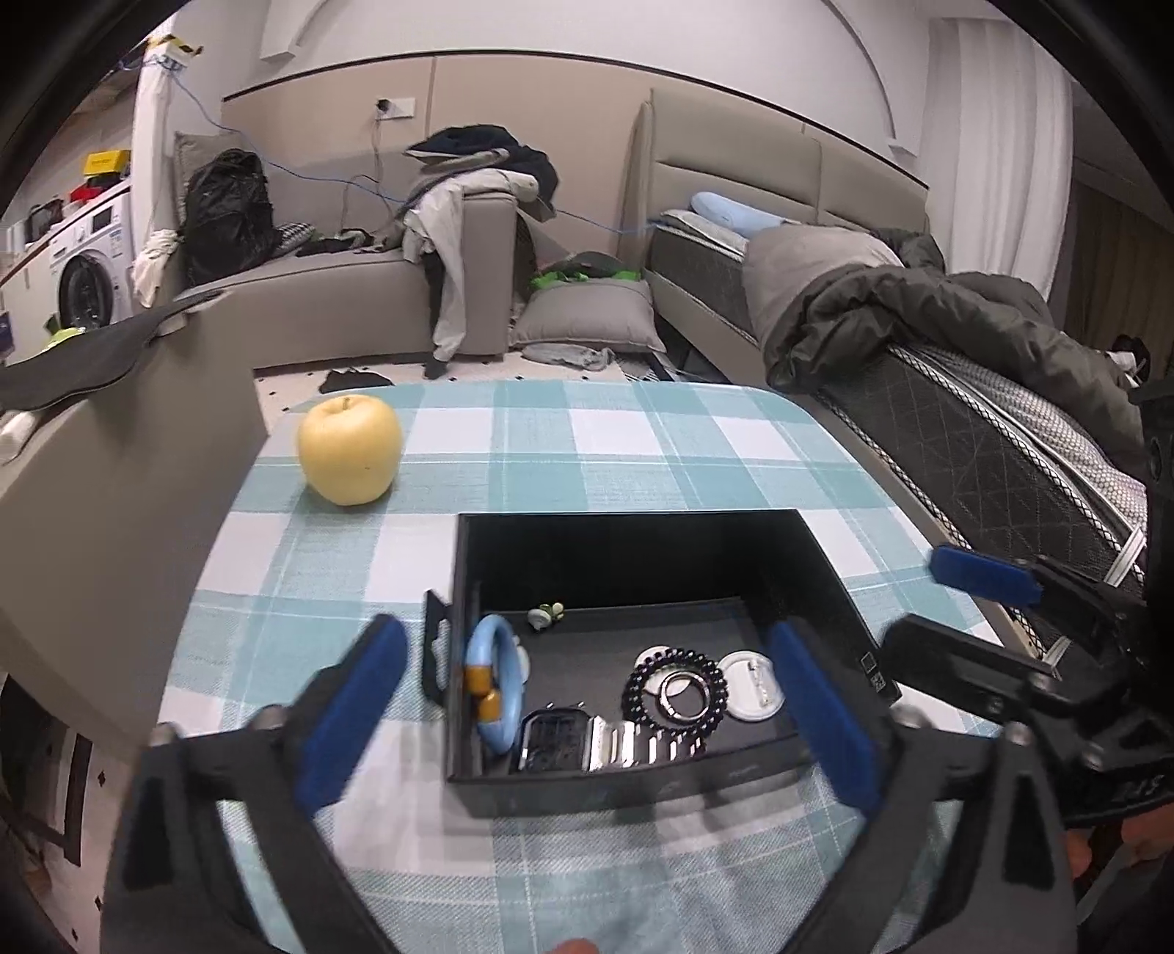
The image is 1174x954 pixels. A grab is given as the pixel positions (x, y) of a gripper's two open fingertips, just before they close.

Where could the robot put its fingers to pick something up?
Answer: [[293, 455], [414, 444]]

